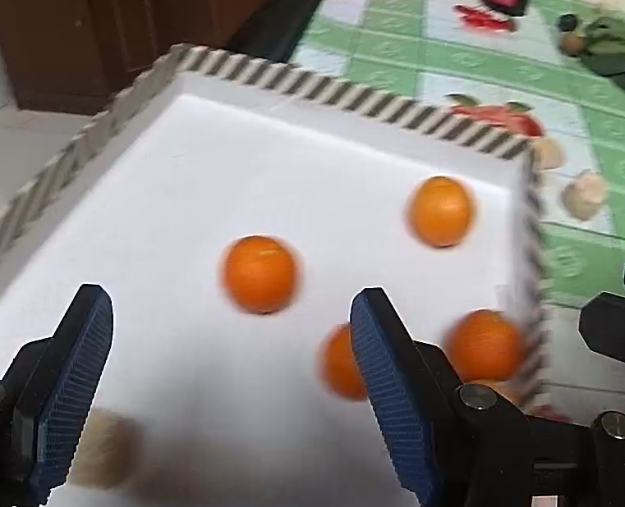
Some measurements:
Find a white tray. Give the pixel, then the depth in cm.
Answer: (301, 127), 30 cm
